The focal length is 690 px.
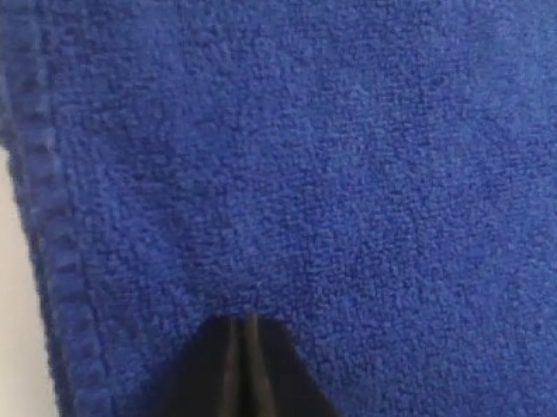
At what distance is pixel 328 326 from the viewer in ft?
0.41

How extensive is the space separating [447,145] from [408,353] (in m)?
0.04

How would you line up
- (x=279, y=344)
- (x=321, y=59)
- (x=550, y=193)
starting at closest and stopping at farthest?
(x=279, y=344)
(x=321, y=59)
(x=550, y=193)

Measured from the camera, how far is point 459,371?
13.8 centimetres

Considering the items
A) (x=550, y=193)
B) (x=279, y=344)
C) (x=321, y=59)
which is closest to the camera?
(x=279, y=344)

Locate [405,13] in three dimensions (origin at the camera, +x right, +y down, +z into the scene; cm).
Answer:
(2.4, -3.7, 13.2)

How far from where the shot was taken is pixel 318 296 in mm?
126

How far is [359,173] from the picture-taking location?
0.13 m

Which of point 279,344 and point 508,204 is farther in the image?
point 508,204

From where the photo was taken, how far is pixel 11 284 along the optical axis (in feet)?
0.38

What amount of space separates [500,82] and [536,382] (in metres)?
0.06

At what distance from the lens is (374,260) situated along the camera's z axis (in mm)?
131

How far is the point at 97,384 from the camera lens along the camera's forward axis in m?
0.11

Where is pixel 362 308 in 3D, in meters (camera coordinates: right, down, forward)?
(0.015, 0.018, 0.130)

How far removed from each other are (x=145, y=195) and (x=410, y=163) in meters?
0.05

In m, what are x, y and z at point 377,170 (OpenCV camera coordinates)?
(0.018, -0.007, 0.130)

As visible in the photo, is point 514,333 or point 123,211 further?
point 514,333

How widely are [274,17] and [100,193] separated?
1.71 inches

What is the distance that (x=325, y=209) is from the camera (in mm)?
126

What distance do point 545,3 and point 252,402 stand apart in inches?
4.06

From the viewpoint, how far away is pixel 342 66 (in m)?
0.13

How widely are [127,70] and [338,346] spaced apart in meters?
0.06
